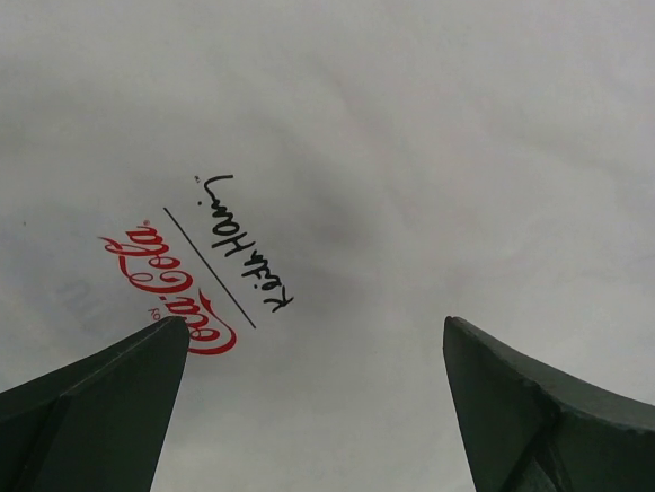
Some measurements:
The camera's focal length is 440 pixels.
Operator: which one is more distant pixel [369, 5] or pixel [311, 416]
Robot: pixel [311, 416]
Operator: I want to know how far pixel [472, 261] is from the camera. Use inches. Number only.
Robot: 8.3
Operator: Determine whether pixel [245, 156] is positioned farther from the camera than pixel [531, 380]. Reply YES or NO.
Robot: YES
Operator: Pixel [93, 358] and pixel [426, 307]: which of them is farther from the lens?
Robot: pixel [426, 307]
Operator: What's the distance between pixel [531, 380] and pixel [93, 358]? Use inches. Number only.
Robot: 3.9
